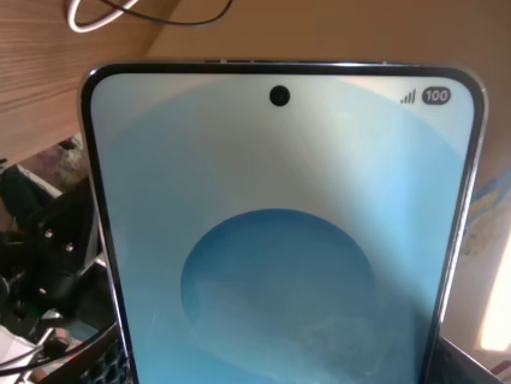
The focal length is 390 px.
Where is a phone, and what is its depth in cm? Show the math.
Location: (281, 170)
Edges: (105, 246), (457, 246)
Size in pixels = 457 - 105 = 352 px
Physical size: about 7.4 cm
Depth = focal length * physical size / size in pixels = 390 * 7.4 / 352 = 8.2 cm
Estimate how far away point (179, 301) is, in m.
0.087
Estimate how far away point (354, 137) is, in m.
0.074
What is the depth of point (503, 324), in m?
2.091
